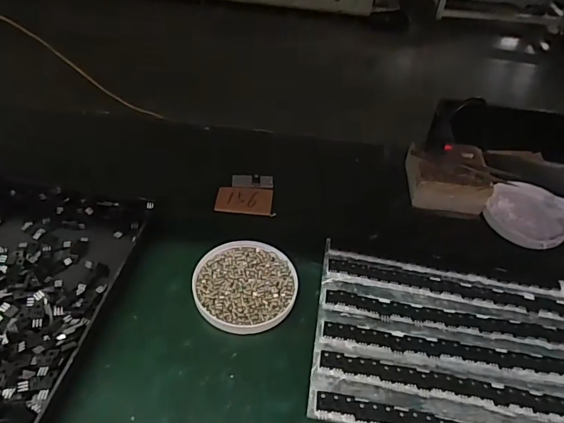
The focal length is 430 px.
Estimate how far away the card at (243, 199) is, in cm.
51.3
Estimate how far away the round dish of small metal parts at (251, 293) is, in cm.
41.6
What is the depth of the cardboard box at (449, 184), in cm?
53.5
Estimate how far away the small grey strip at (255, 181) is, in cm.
53.7
